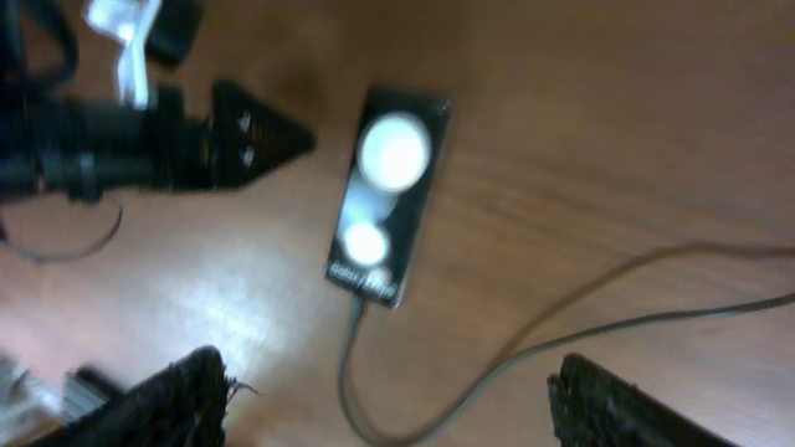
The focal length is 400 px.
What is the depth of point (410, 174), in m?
0.307
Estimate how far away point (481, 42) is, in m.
0.288
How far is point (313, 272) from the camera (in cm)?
35.5
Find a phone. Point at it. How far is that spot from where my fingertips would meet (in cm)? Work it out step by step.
Where the fingertips would meet: at (393, 370), depth ≈ 9.5 cm
Phone: at (386, 196), depth ≈ 31.7 cm
Ahead = object depth - fingertip depth = 31.7 - 9.5 = 22.2 cm
Right of the fingertips ≈ -0.5 cm
Down from the fingertips ≈ -5.5 cm
Distance = sqrt(ahead^2 + right^2 + down^2) = sqrt(22.2^2 + (-0.5)^2 + (-5.5)^2) = 22.9 cm
